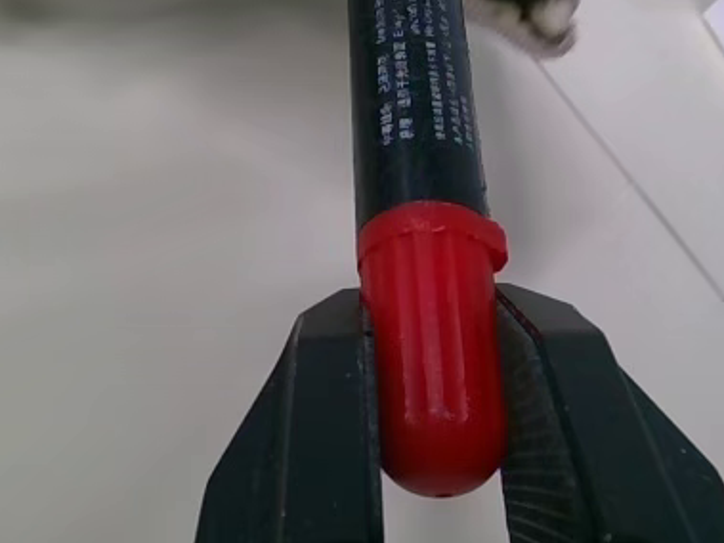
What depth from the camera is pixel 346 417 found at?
0.067m

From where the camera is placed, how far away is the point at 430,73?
11.1 centimetres

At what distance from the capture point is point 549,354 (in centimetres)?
7.5

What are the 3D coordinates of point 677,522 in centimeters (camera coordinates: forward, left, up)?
(6.1, -2.5, -2.0)

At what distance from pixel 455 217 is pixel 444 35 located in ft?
0.118

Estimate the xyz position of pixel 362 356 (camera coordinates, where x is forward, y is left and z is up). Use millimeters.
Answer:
(75, 0, -8)

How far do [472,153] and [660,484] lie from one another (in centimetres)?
5.7

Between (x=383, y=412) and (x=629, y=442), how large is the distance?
2.8 cm

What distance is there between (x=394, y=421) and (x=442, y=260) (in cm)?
2.1

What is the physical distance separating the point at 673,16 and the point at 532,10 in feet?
0.721

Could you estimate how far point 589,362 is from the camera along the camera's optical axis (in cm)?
7.3

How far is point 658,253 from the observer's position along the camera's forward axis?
0.281 meters

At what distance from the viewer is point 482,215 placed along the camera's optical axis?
3.94 inches

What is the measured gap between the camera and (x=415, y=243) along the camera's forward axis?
0.304 ft

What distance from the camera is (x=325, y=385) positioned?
71 mm

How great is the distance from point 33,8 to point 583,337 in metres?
0.202

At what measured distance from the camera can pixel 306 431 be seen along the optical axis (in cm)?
6.6

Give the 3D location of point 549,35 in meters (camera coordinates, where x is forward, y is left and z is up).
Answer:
(0.198, -0.049, 0.062)
